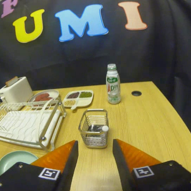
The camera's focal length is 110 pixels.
Prompt: Where along the depth axis is the wooden desk at (x=148, y=124), counting from the camera (inches)? No need to be exact.
Response: about 15 inches

Prompt: Where along the depth axis is point (x=87, y=36), counting from the camera (inches)? No need to be exact.
Response: about 27 inches

Prompt: Where along the depth axis is point (x=177, y=147), counting from the camera (inches)? No need to be exact.
Response: about 9 inches

Prompt: Where along the depth axis is point (x=30, y=36), counting from the camera (inches)? No need to be exact.
Response: about 26 inches

Prompt: Where along the depth axis is point (x=73, y=86), counting from the camera (inches)? No need to be exact.
Response: about 35 inches

Prompt: Where along the depth axis is point (x=96, y=127), counting from the camera (inches)? No need to be exact.
Response: about 15 inches

Prompt: Determine whether point (x=173, y=97) or point (x=59, y=111) is closer to the camera.
Response: point (x=59, y=111)

